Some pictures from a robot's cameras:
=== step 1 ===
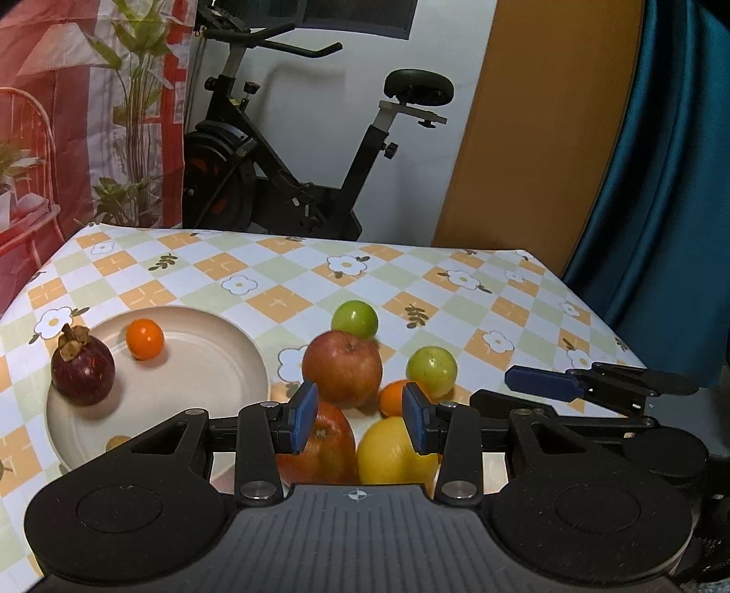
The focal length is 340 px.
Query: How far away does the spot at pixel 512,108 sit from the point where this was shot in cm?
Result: 53.5
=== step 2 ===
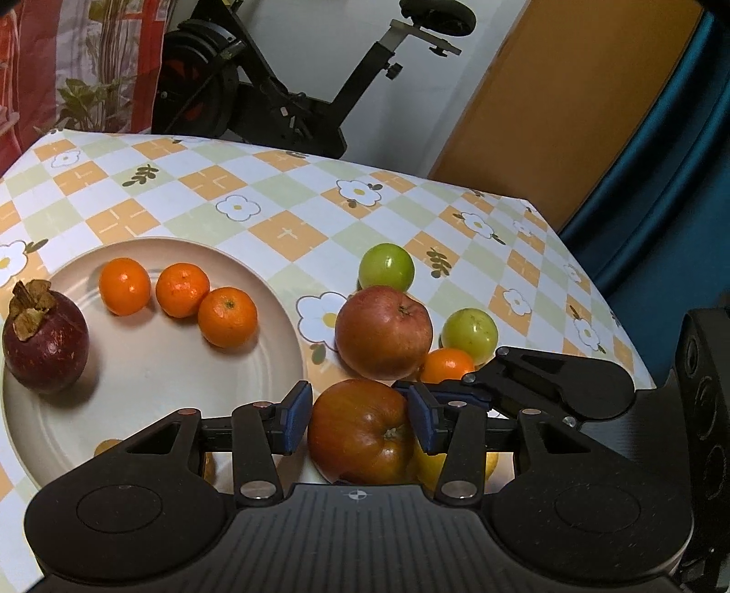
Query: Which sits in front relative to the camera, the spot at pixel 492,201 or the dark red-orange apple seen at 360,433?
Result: dark red-orange apple seen at 360,433
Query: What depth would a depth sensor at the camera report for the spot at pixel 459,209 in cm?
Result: 47.3
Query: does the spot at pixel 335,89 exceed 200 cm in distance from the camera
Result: Nope.
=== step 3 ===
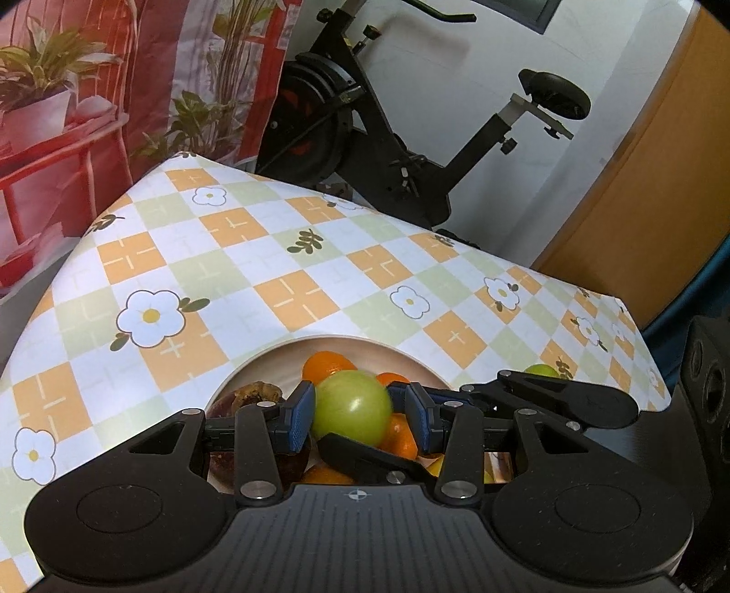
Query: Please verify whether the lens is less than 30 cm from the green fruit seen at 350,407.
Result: Yep.
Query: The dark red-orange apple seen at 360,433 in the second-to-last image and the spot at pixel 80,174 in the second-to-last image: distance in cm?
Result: 37.9
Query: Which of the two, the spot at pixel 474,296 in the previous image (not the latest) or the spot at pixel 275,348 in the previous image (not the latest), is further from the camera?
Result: spot at pixel 474,296 in the previous image (not the latest)
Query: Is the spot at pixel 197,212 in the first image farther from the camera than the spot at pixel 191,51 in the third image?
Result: Yep.
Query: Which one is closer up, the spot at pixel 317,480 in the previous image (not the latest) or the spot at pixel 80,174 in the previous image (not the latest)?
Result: spot at pixel 317,480 in the previous image (not the latest)
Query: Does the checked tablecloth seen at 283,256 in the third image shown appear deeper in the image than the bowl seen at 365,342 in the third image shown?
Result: Yep.
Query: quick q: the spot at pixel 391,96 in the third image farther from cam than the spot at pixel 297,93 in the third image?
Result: Yep.
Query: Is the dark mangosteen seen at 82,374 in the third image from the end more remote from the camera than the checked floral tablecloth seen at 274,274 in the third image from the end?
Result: Nope.
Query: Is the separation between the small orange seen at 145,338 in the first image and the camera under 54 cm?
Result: Yep.
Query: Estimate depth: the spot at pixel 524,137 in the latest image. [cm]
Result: 99.2
